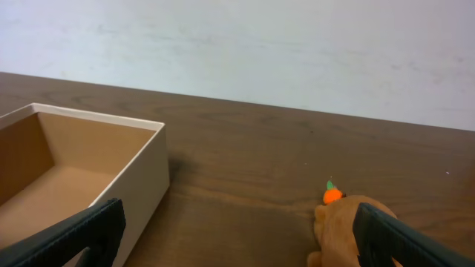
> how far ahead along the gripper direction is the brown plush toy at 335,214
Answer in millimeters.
Looks like 114 millimeters.
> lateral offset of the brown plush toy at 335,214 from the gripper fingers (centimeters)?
10.0 centimeters to the right, approximately.
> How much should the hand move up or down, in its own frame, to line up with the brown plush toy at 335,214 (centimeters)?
It's 10.4 centimeters down.
